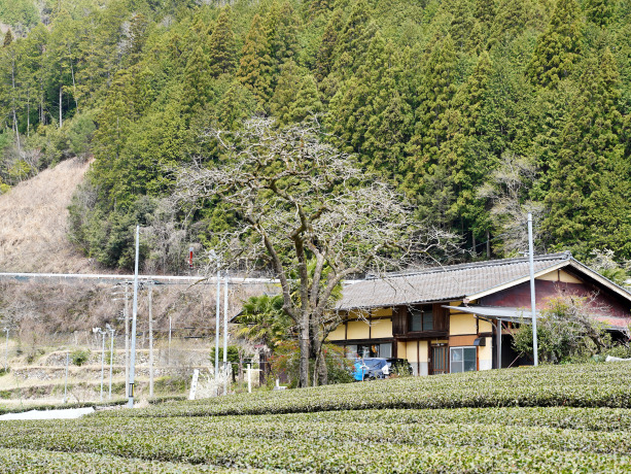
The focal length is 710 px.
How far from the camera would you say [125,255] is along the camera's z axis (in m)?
56.3

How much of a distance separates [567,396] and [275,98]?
1964 inches

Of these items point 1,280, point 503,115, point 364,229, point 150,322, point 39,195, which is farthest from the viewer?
point 39,195

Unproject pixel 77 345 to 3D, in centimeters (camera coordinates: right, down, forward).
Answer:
(-1584, 724, 4745)

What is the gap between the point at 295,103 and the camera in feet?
176

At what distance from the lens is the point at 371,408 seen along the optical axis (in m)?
12.6

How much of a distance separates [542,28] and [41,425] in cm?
4857

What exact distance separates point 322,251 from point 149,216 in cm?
3589

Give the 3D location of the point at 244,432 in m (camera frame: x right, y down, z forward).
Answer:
(-1.03, 2.83, 10.27)

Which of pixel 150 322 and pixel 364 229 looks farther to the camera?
pixel 150 322

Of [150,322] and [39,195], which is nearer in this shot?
[150,322]

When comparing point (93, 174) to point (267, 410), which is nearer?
point (267, 410)

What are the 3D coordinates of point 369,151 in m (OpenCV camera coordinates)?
(3.69, -5.85, 48.62)

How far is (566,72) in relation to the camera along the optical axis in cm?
4606

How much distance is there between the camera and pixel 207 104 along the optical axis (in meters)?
58.8

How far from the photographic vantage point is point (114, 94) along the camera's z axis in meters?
69.3

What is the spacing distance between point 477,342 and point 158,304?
3275 cm

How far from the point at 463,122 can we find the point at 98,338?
2888cm

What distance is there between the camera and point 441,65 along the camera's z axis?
1875 inches

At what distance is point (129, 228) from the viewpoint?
182 ft

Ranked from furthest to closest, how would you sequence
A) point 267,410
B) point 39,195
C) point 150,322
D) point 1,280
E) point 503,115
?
point 39,195 → point 1,280 → point 503,115 → point 150,322 → point 267,410

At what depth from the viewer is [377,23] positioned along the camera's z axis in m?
64.2

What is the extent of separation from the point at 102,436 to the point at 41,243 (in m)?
57.5
